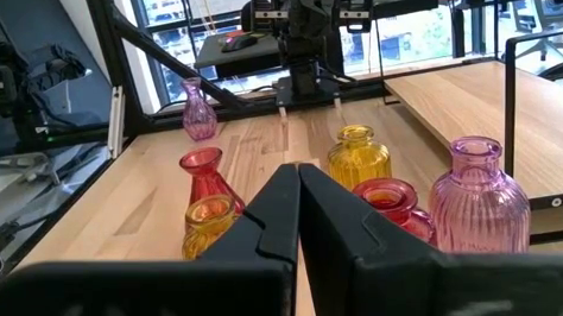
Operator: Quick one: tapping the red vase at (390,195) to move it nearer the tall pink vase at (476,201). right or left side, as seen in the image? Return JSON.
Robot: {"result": "left"}
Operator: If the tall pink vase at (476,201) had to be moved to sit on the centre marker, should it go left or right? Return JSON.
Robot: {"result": "left"}
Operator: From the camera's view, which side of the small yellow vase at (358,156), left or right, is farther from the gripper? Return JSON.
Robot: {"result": "right"}
